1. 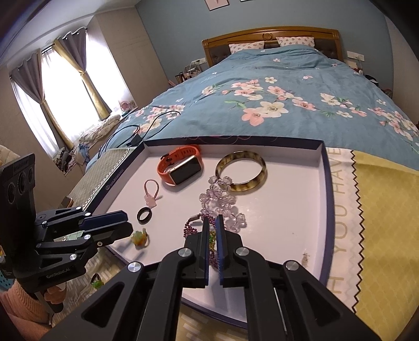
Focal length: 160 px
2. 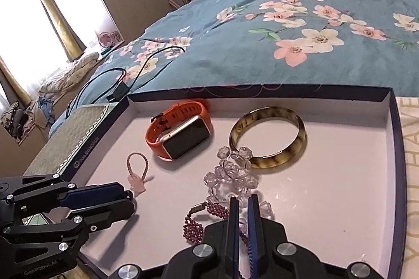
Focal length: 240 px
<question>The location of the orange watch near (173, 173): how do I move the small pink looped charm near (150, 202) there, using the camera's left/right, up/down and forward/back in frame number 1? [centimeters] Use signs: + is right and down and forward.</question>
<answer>+3.4, -3.7, -0.4</answer>
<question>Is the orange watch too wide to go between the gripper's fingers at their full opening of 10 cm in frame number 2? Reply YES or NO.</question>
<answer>NO</answer>
